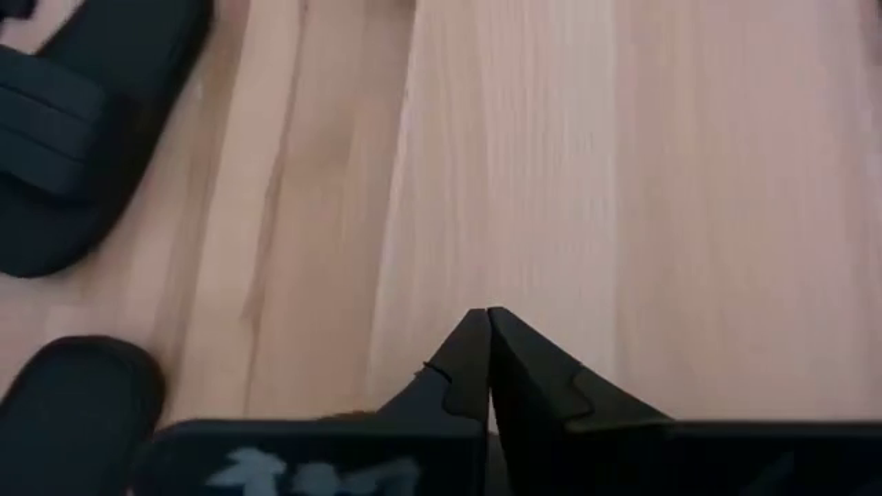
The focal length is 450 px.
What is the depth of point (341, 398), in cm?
29.6
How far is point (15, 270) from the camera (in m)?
0.287
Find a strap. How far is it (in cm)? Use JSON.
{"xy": [65, 121], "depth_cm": 27.3}
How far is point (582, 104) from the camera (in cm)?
18.4
